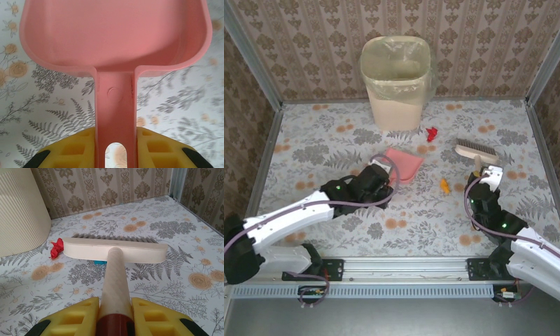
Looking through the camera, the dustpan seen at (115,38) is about 11.9 cm away.
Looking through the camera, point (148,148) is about 7.0 cm away.
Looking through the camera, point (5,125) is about 20.7 cm away.
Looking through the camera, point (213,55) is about 28.2 cm away.
